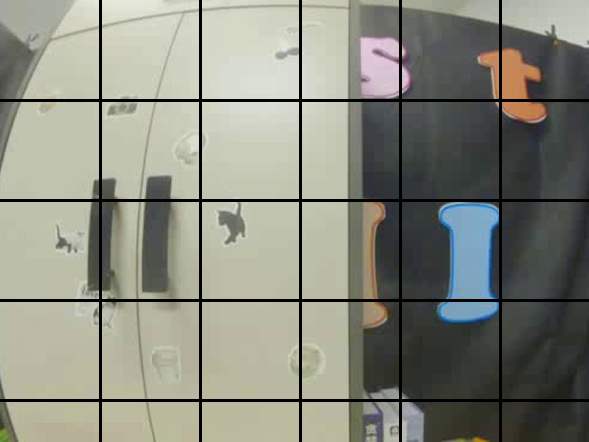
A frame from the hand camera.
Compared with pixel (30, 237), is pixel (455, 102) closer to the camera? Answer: No
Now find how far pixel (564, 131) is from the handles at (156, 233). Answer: As the crow flies, the handles at (156, 233) to pixel (564, 131) is 105.1 centimeters.
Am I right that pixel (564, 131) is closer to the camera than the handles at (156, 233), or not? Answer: No
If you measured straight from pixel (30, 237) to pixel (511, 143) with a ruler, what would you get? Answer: Taking depth into account, pixel (30, 237) and pixel (511, 143) are 105.3 centimeters apart.
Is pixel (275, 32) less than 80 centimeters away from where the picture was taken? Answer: Yes
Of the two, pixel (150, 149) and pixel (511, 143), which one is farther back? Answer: Depth comparison of pixel (150, 149) and pixel (511, 143): the farther is pixel (511, 143).
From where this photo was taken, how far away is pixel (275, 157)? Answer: The distance between the lens and pixel (275, 157) is 46.5 centimeters.
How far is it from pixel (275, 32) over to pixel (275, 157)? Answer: The distance of pixel (275, 32) from pixel (275, 157) is about 23.3 centimeters.
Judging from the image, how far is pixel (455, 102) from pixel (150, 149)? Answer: From pixel (455, 102) to pixel (150, 149) it is 76.8 centimeters.
